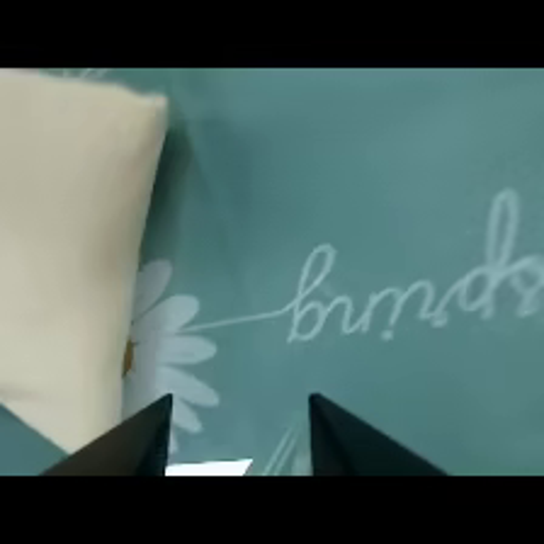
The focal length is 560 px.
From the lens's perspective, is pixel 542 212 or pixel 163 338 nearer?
pixel 542 212

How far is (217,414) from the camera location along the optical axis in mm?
264

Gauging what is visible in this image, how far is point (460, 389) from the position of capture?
8.57 inches

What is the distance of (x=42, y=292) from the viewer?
25.4 cm

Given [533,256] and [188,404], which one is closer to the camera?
[533,256]

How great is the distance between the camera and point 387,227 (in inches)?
8.37

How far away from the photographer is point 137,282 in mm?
259

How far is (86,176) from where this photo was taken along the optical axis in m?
0.228

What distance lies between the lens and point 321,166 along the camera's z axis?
216 mm

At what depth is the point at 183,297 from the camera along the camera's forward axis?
0.251 m

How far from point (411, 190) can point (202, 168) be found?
84 millimetres

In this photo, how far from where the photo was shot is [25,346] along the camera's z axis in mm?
267

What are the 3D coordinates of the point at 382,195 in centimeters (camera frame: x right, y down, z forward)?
(5.5, -4.0, 21.1)

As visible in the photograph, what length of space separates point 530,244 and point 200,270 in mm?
129

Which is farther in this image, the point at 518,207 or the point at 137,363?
the point at 137,363

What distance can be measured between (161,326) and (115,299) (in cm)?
2.5

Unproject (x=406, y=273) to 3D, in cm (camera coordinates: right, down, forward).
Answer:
(6.6, -1.1, 21.4)

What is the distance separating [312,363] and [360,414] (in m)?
0.030

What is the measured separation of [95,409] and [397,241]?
0.515 feet

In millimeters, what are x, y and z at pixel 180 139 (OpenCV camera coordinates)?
(-23, -68, 232)
